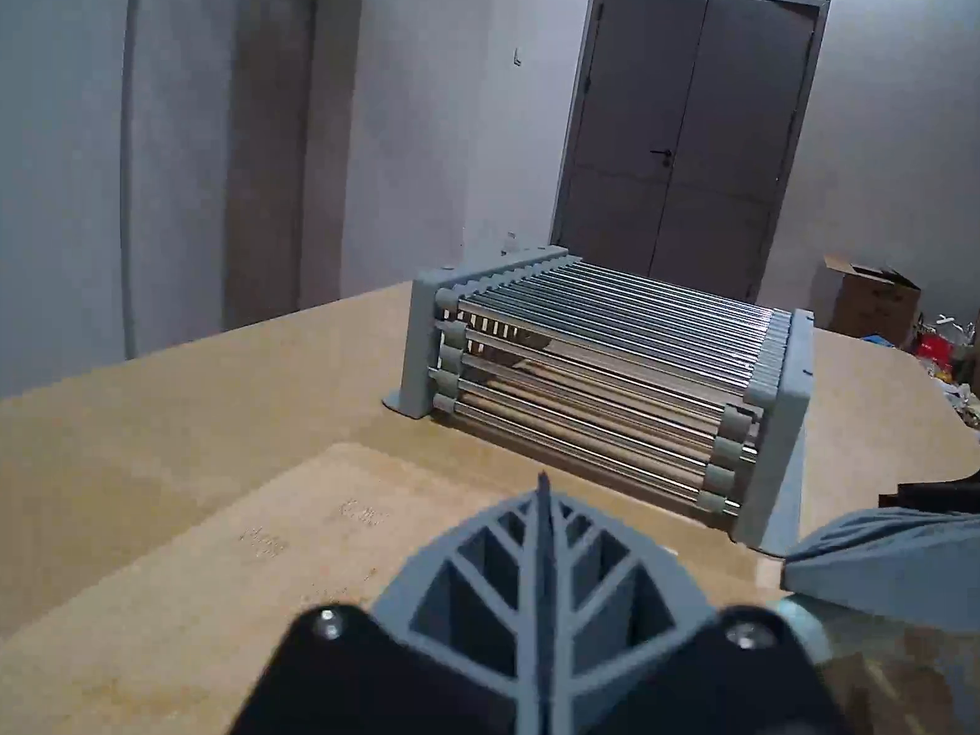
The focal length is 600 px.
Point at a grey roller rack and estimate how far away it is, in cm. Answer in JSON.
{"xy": [730, 378], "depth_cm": 30.2}
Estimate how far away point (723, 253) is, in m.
4.206
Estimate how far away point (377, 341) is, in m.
0.493
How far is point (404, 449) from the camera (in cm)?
34.2
